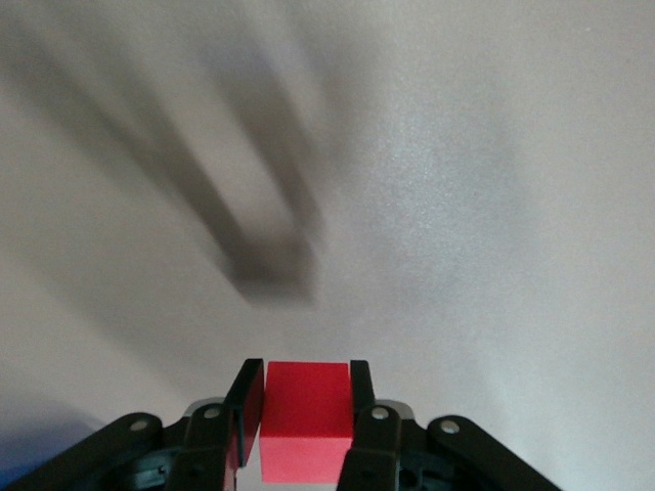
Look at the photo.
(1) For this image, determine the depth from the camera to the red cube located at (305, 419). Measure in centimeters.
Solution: 14.9 centimeters
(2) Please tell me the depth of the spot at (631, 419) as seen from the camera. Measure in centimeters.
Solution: 27.1 centimeters
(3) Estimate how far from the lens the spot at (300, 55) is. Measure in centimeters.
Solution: 13.6 centimeters
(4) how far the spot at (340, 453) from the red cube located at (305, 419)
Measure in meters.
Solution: 0.018 meters
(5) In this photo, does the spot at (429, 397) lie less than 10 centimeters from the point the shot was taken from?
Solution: no
